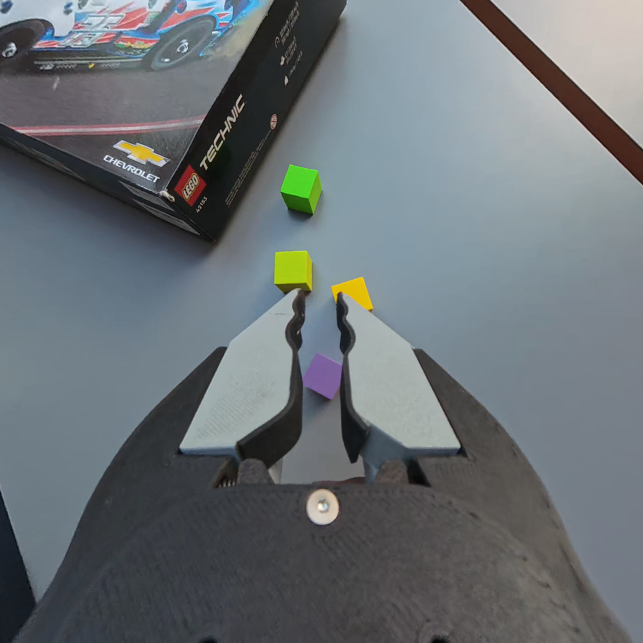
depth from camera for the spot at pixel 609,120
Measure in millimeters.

Close to 219 millimeters.

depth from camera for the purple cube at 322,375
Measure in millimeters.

Close to 193 millimeters.

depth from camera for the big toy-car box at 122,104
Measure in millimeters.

Close to 190 millimeters.

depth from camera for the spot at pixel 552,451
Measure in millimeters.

Close to 191 millimeters.

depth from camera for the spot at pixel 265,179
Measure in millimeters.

Close to 249 millimeters.

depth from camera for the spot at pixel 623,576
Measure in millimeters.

Close to 175 millimeters.

